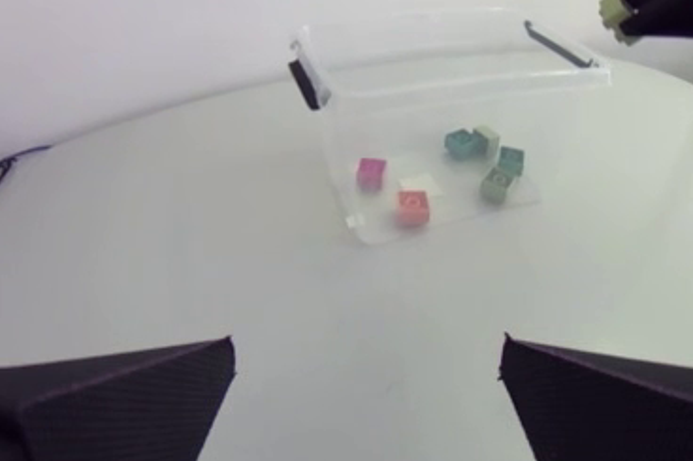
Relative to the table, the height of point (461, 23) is 16.2 centimeters.
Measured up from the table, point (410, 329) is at 0.0 centimeters.
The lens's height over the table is 31.7 centimeters.
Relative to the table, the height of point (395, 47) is 14.1 centimeters.
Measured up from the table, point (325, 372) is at 0.0 centimeters.
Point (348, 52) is 14.3 centimeters above the table.
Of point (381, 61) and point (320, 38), point (320, 38) is higher.
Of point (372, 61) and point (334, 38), point (372, 61) is lower.
